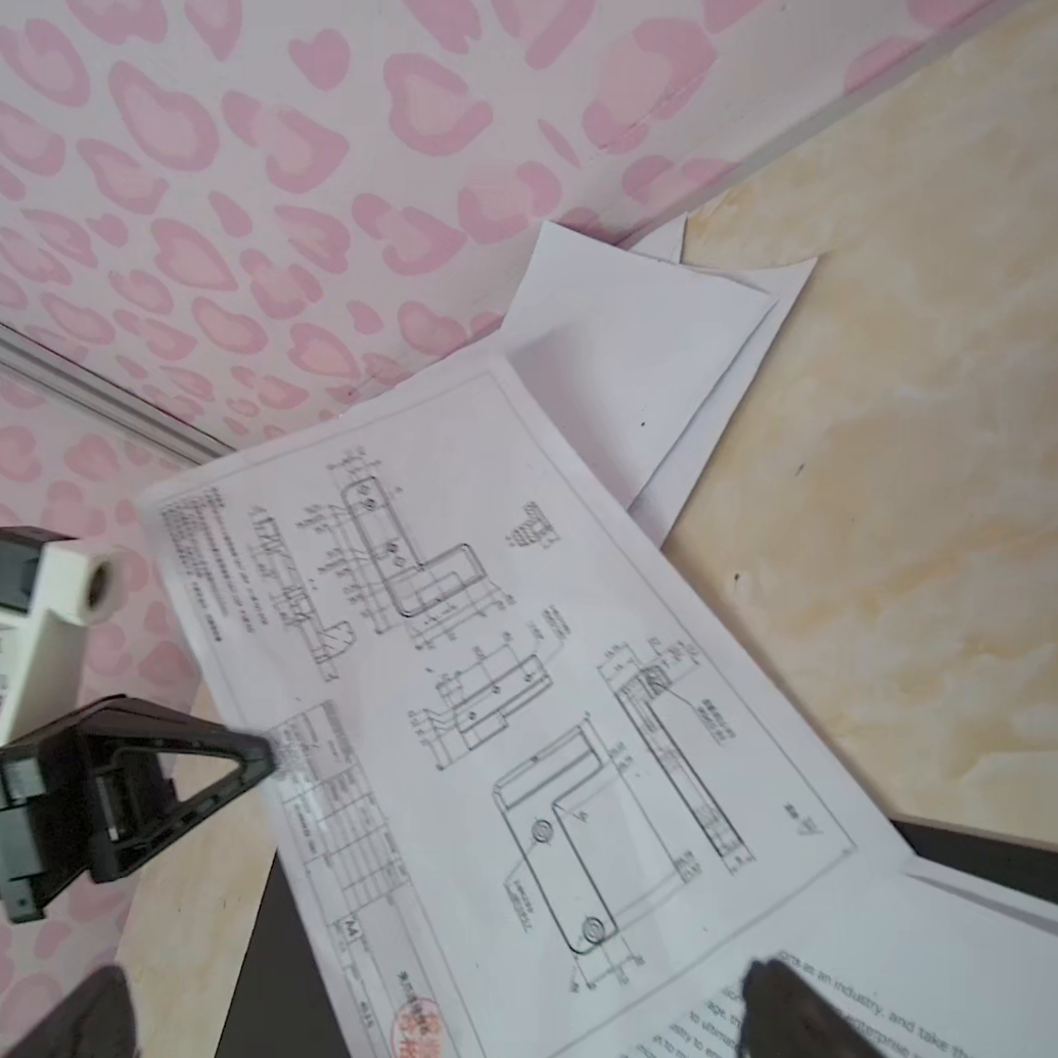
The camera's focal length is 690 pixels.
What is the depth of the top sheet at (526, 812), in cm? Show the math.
True size ≈ 30.1 cm
Edges: (292, 435), (659, 1026)
Apparent size = sqrt((659 - 292)^2 + (1026 - 435)^2) = 696 px
Depth = focal length * true size / apparent size = 690 * 30.1 / 696 = 29.8 cm
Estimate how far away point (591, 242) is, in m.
0.426
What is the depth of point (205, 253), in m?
0.564
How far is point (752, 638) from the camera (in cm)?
26.5
